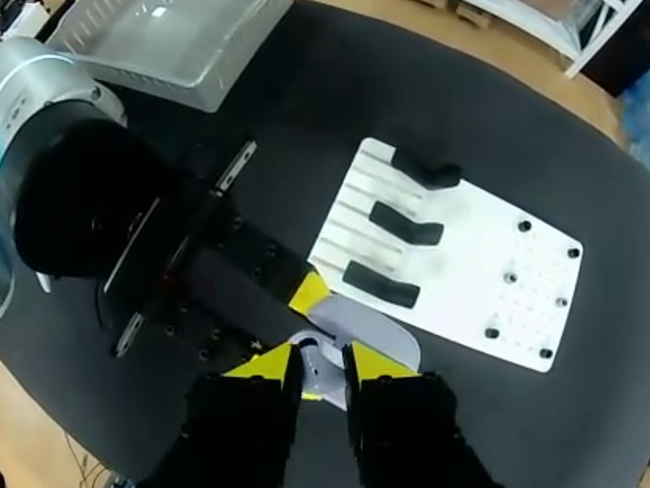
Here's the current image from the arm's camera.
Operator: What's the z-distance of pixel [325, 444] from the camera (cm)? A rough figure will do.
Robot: It's roughly 29 cm from the lens.
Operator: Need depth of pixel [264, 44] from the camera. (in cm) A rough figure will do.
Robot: Roughly 36 cm from the viewpoint.
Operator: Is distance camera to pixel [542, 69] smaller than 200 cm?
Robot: yes
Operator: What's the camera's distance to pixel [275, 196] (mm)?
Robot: That's 328 mm.
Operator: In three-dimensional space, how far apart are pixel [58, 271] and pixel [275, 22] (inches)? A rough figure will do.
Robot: About 16 in, straight-line.
